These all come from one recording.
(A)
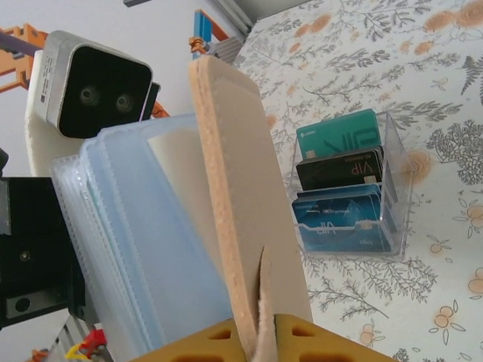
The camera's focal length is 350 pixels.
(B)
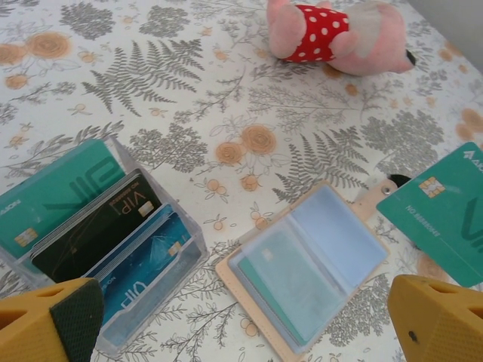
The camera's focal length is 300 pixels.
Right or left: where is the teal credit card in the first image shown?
right
